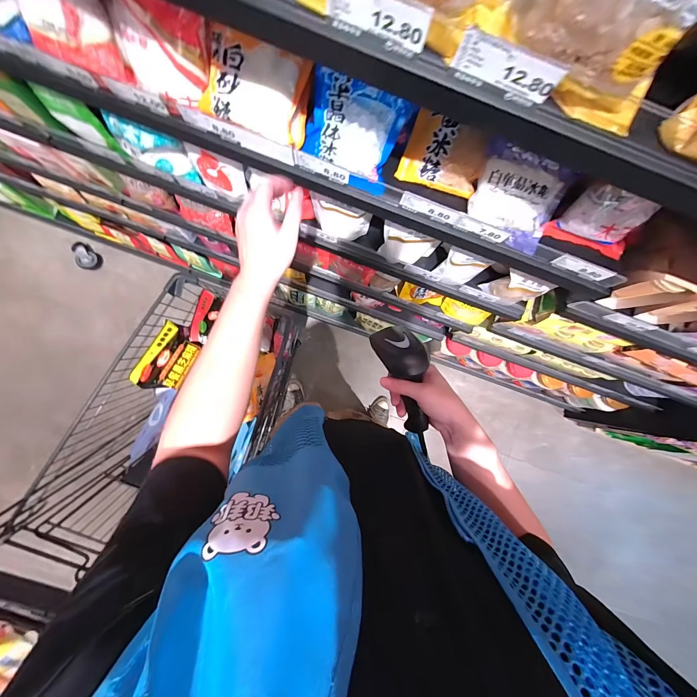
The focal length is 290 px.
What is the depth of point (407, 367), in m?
0.428
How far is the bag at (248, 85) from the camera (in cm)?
43.2
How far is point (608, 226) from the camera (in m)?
0.444
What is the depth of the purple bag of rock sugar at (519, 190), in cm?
46.4
